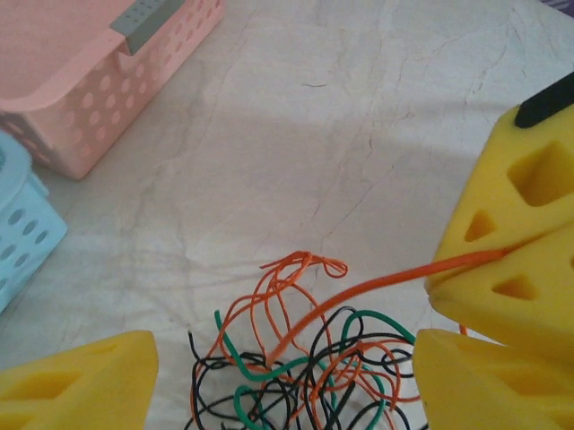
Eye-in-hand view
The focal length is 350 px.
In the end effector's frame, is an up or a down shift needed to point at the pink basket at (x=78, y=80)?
Up
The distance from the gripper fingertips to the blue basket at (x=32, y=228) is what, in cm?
15.3 centimetres
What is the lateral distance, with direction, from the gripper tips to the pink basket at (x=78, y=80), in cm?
Left: 9.2 centimetres
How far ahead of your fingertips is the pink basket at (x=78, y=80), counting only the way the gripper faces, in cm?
10.1 centimetres
